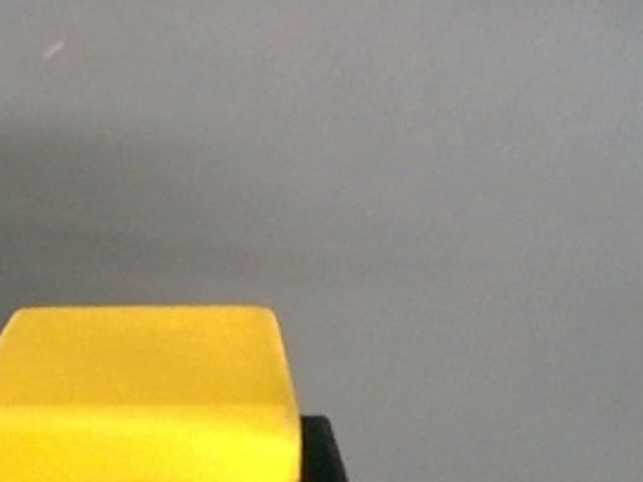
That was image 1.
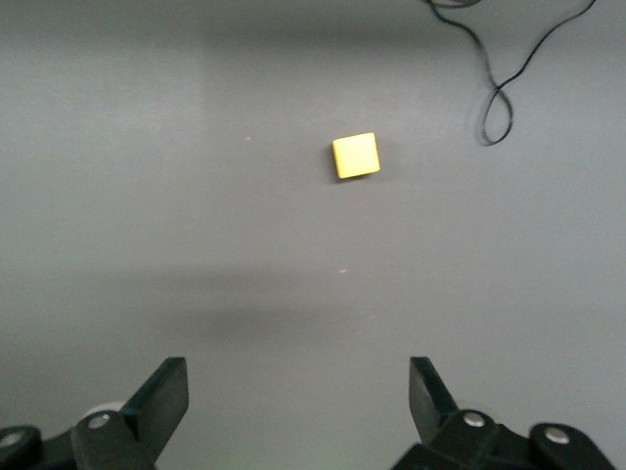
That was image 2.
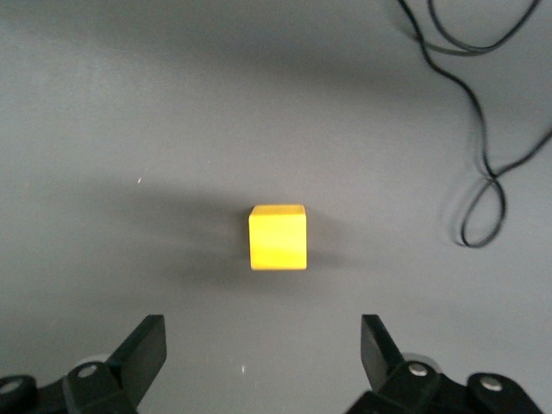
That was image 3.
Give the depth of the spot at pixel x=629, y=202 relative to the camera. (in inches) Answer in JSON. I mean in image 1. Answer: {"value_in": 17.2}
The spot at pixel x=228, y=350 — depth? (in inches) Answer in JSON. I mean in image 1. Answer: {"value_in": 5.9}
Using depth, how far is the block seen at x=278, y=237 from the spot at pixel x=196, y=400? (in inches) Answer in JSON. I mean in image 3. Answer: {"value_in": 9.3}
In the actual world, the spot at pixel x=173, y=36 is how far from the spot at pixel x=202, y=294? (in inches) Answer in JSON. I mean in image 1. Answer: {"value_in": 4.8}
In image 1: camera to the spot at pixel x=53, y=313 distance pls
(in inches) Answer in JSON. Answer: {"value_in": 6.5}
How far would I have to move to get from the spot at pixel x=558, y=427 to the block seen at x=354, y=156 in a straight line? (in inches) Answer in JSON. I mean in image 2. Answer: {"value_in": 16.4}
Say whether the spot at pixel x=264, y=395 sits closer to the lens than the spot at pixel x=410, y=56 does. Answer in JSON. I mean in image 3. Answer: {"value": false}
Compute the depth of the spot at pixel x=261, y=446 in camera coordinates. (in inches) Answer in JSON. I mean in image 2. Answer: {"value_in": 24.5}
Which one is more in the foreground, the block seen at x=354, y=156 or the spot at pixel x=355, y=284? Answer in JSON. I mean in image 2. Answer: {"value": "block seen at x=354, y=156"}
